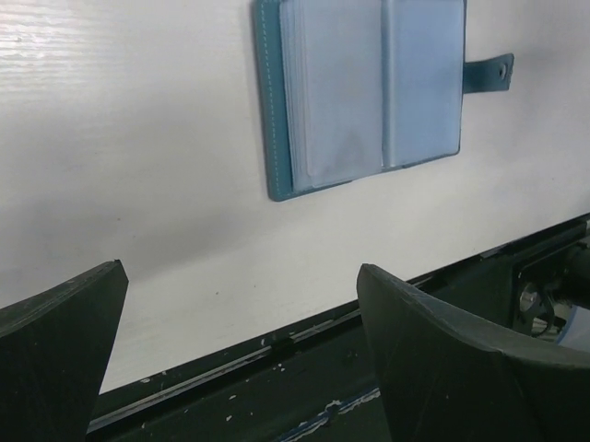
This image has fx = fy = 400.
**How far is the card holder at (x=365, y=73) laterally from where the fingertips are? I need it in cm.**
right 6.5

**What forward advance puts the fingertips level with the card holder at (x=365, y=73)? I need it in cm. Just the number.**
12.6

